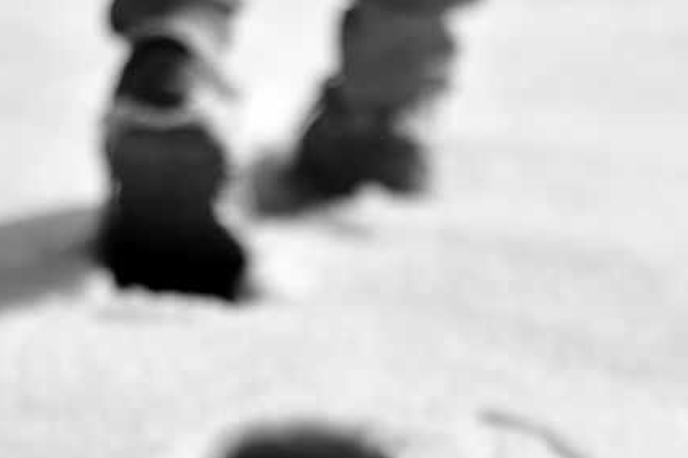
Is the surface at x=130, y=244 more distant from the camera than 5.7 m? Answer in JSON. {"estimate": false}
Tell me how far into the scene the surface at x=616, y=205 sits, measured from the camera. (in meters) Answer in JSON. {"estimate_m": 2.84}
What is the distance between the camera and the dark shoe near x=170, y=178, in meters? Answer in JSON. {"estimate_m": 2.61}
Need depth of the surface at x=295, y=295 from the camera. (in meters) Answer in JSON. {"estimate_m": 2.62}
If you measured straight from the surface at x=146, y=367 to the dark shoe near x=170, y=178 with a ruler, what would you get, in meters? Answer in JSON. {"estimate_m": 0.19}
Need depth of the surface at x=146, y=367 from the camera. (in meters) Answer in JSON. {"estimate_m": 2.49}
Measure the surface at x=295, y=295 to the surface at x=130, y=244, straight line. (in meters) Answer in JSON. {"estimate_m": 0.13}
